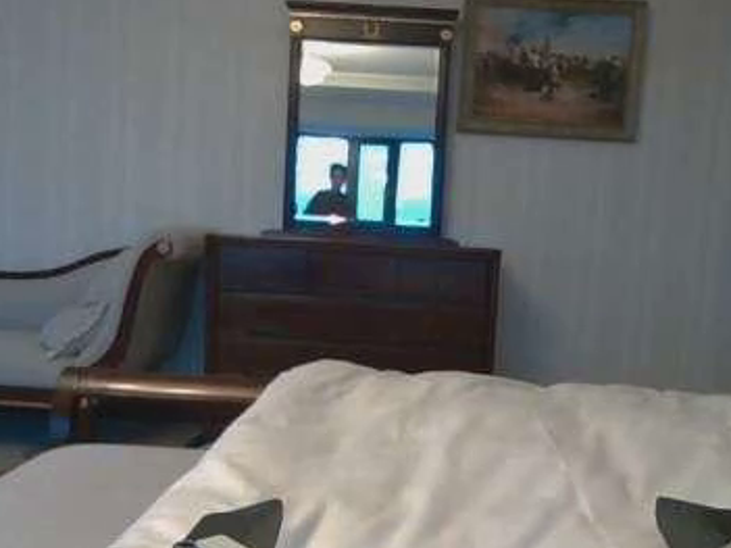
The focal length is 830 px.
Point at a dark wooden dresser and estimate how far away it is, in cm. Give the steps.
Location: (290, 301)
Edge pixels: (207, 306), (496, 306)
Span in pixels = 496 - 207 = 289 px
Actual span: about 113.2 cm
Distance from the camera = focal length * actual span / span in pixels = 830 * 113.2 / 289 = 325.1 cm
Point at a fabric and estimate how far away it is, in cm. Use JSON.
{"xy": [444, 478], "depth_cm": 100.4}
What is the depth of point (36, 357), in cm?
298.8
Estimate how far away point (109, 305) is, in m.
3.018
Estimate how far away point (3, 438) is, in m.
3.187
